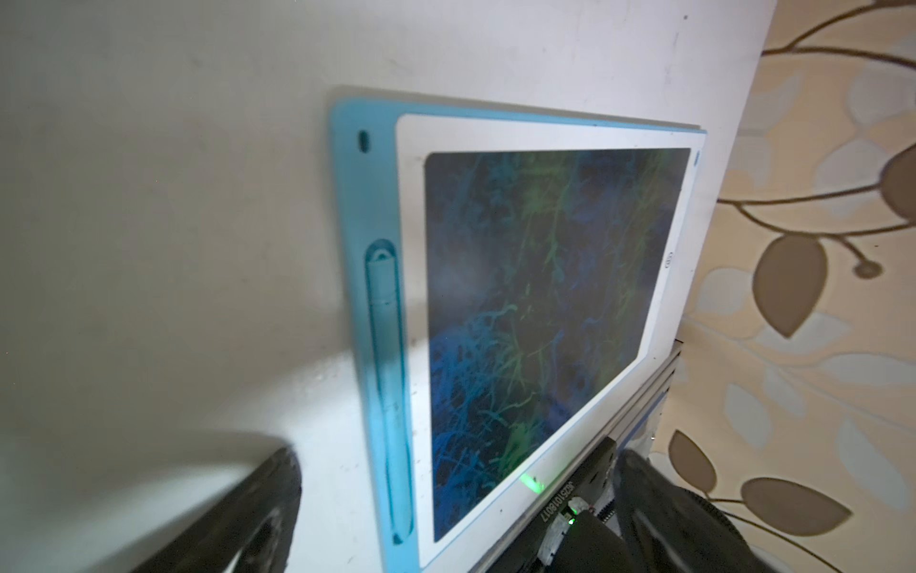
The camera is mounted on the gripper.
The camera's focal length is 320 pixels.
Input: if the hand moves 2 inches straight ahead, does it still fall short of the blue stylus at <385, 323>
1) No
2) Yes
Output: 1
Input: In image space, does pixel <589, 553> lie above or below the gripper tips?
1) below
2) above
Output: 1
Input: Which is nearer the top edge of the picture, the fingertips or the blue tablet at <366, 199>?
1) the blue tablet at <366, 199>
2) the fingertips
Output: 1
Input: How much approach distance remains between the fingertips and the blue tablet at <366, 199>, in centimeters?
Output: 2.1 centimeters
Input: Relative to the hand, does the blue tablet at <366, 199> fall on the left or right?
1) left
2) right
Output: 1
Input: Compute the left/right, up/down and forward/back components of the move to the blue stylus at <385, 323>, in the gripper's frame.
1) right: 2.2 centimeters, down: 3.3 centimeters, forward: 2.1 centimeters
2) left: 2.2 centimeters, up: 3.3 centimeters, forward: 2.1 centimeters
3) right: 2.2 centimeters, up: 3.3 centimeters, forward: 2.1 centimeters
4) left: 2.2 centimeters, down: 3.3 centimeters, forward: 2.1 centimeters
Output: 2
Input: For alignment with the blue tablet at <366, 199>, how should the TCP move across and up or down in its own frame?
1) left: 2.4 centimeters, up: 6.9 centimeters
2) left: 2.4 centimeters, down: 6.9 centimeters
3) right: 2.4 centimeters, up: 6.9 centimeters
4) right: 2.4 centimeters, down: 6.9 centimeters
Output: 1
